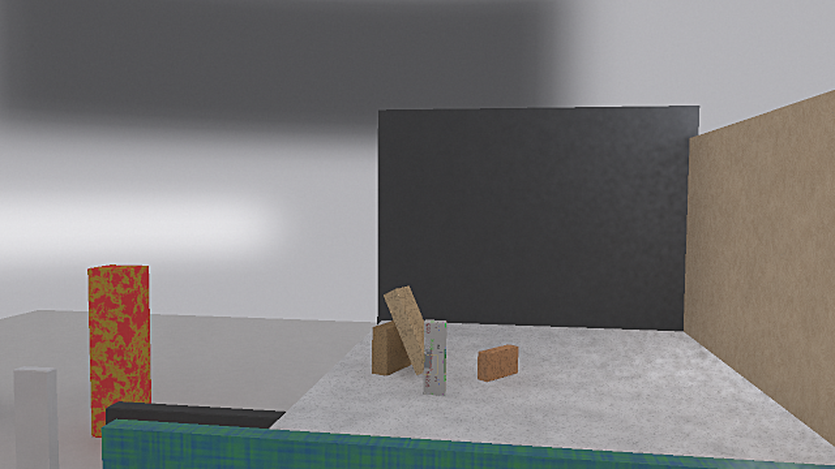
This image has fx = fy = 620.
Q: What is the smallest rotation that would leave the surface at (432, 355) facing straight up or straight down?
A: 90 deg
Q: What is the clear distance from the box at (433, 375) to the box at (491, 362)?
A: 8.7 cm
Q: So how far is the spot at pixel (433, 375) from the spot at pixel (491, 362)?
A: 12.9 cm
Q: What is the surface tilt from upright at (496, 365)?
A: 0 deg
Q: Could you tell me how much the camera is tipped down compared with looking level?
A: 3 deg
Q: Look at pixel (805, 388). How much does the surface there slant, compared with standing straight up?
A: 0 deg
